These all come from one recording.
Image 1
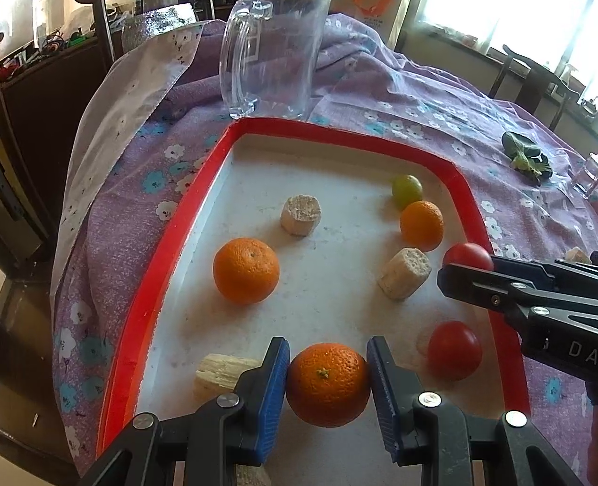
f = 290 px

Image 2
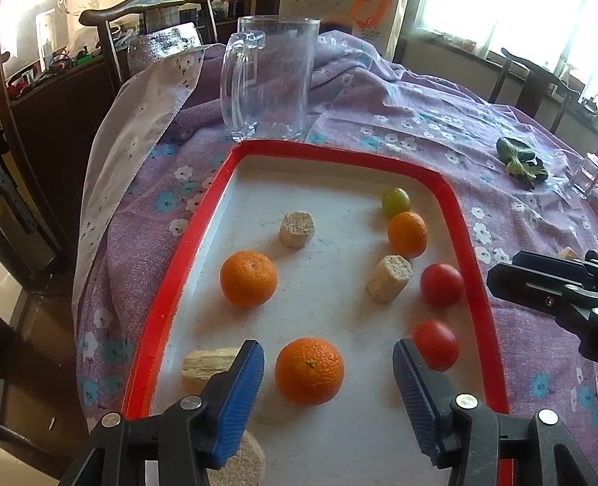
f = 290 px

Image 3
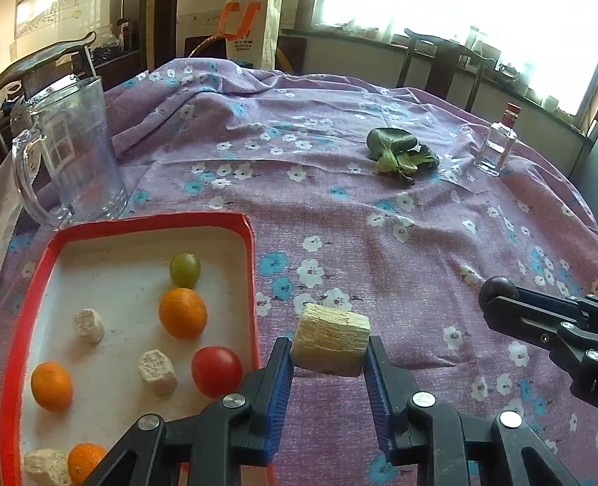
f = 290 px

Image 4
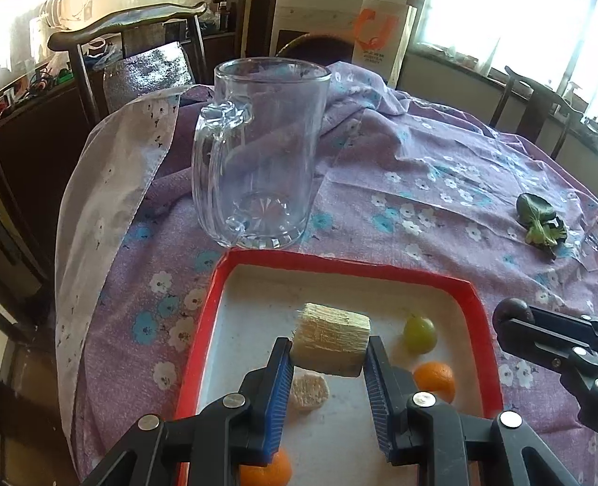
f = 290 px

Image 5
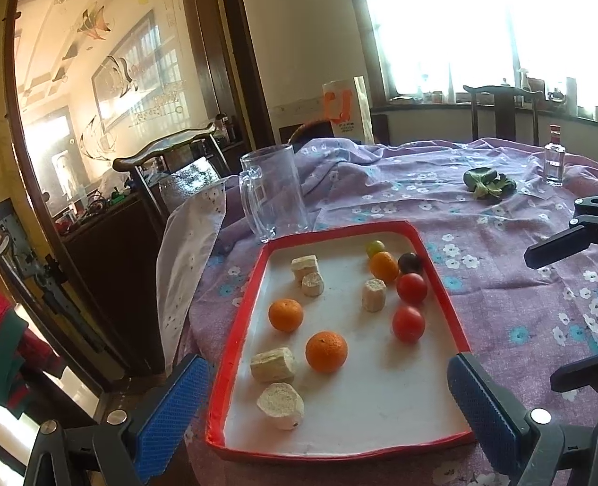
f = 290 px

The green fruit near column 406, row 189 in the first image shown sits 21.3 cm from the camera.
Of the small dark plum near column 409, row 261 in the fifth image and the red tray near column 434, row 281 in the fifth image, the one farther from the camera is the small dark plum.
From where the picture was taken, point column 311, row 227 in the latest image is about 49.6 cm away.
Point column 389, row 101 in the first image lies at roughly 39.6 cm from the camera.
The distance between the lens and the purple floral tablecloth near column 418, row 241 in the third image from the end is 27.6 cm.
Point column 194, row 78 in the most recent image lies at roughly 156.3 cm from the camera.
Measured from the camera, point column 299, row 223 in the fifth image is 45.9 cm away.
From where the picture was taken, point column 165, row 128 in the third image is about 37.3 cm away.
